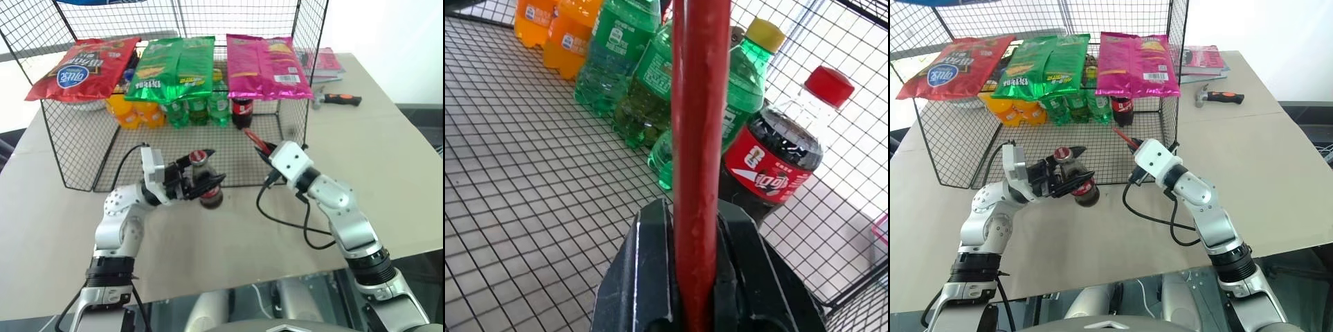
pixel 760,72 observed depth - 28.1 centimeters
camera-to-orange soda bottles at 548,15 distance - 40.4 centimeters
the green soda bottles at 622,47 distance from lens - 33.2 centimeters
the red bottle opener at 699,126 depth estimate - 5.8 centimeters
